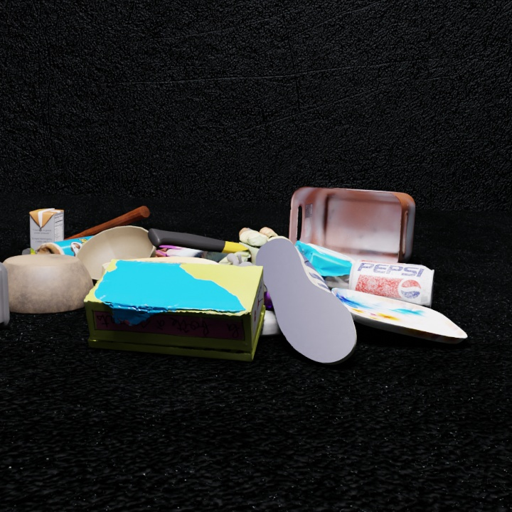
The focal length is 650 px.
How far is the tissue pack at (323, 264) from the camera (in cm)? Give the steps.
Opposite edges: (295, 245), (352, 264)
Physical span parallel to the image plane ~ 11.9 cm
Apparent span = sqrt((352 - 295)**2 + (264 - 245)**2) = 60 px
Distance from the camera = focal length * physical span / apparent span = 650 * 11.9 / 60 = 128.9 cm
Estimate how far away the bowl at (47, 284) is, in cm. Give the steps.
Opposite edges: (7, 284), (93, 284)
Physical span parallel to the image plane ~ 14.0 cm
Apparent span = 93 - 7 = 86 px
Distance from the camera = focal length * physical span / apparent span = 650 * 14.0 / 86 = 105.8 cm
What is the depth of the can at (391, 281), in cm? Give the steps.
Opposite edges: (351, 270), (432, 288)
Physical span parallel to the image plane ~ 14.3 cm
Apparent span = sqrt((432 - 351)**2 + (288 - 270)**2) = 83 px
Distance from the camera = focal length * physical span / apparent span = 650 * 14.3 / 83 = 112.0 cm
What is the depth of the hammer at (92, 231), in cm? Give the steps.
Opposite edges: (30, 218), (149, 214)
Physical span parallel to the image plane ~ 25.5 cm
Apparent span = sqrt((149 - 30)**2 + (218 - 214)**2) = 119 px
Distance from the camera = focal length * physical span / apparent span = 650 * 25.5 / 119 = 139.3 cm
